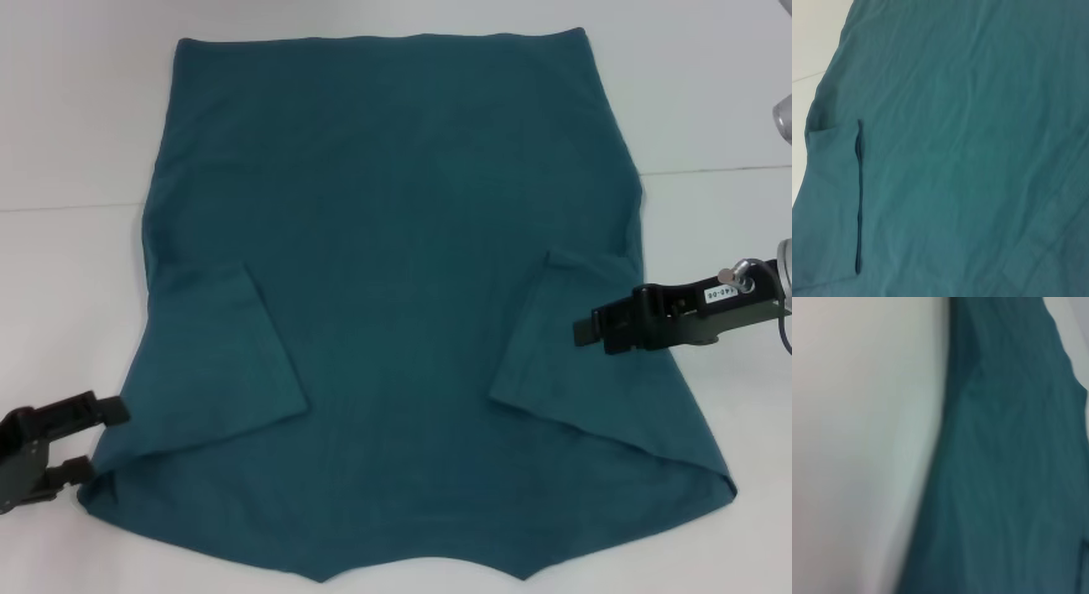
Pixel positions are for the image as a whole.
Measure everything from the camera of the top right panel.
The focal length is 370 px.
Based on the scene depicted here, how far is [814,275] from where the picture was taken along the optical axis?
0.402 metres

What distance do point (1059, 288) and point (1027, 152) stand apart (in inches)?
4.04

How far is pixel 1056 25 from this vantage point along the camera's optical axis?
0.325 m

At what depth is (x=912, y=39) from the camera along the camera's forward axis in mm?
457

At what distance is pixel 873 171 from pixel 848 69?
192 mm

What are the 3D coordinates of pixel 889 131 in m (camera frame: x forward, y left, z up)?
(0.419, 0.058, 0.019)

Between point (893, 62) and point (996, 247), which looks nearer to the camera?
point (996, 247)

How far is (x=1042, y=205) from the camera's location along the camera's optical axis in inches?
10.70

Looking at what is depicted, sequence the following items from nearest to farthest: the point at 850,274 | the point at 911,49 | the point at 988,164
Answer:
the point at 988,164 < the point at 850,274 < the point at 911,49

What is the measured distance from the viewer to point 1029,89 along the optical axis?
1.041 feet

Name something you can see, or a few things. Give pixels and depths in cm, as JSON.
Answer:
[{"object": "shirt", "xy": [977, 123], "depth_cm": 34.0}]

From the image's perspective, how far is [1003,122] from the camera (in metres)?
0.323

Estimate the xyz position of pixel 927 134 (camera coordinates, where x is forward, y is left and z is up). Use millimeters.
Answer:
(378, 13, 14)

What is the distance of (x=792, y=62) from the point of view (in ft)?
2.178

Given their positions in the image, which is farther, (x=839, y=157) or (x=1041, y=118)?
(x=839, y=157)

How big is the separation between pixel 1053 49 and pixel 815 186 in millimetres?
318

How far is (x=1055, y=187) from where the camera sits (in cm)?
27.0

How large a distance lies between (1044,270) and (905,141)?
198 millimetres
